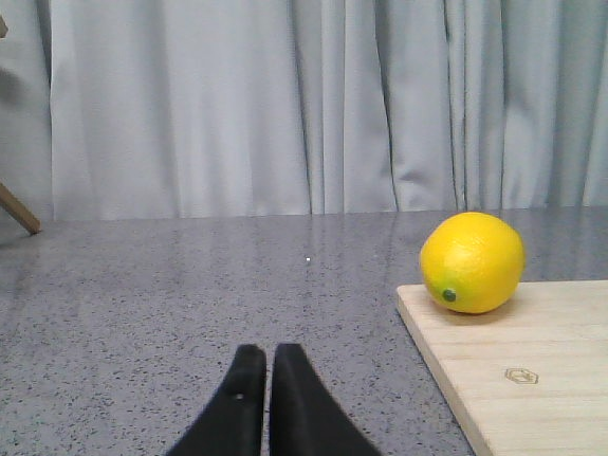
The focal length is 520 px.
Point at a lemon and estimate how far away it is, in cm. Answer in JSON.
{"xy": [471, 261], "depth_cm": 34.6}
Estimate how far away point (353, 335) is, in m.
0.388
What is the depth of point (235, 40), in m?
0.687
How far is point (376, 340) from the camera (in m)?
0.381
